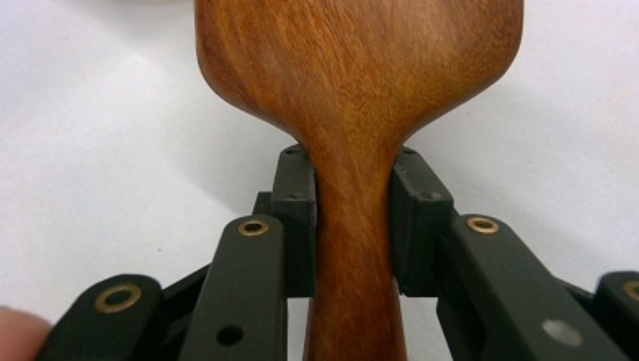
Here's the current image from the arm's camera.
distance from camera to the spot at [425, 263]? approximately 7.9 centimeters
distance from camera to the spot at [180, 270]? approximately 13.5 centimeters
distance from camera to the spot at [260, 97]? approximately 8.3 centimeters
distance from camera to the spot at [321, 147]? approximately 8.8 centimeters
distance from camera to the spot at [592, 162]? approximately 14.7 centimeters
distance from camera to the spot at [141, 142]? approximately 16.1 centimeters
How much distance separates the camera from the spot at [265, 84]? approximately 8.2 centimeters
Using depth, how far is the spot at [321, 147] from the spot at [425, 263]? approximately 3.7 centimeters
